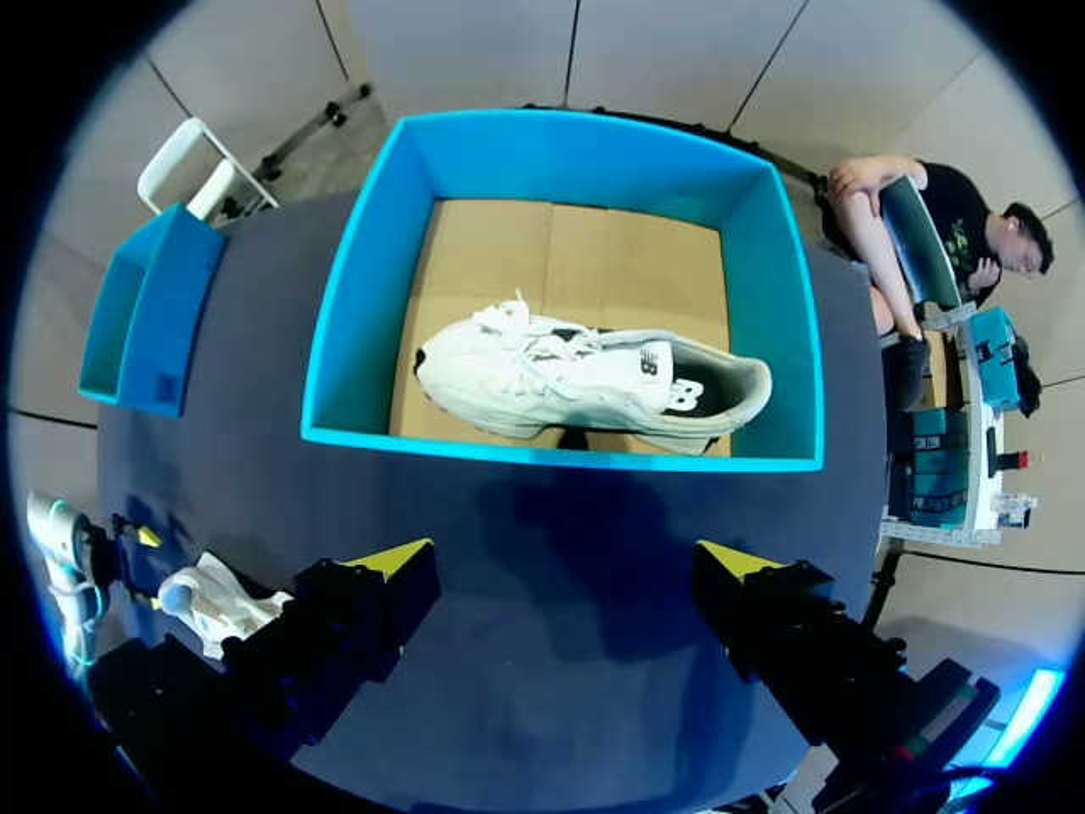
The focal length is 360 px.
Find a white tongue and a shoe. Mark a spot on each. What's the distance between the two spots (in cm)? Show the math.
White tongue: at (641, 372), depth: about 24.3 cm
Shoe: at (514, 372), depth: about 26.0 cm
Difference across the image: about 9.0 cm
Depth difference = 26.0 - 24.3 = 1.7 cm
Total distance = sqrt(difference across the image^2 + depth difference^2) = sqrt(9.0^2 + 1.7^2) = 9.2 cm
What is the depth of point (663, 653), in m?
0.328
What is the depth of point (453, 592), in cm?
31.9
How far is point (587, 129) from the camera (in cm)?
24.8
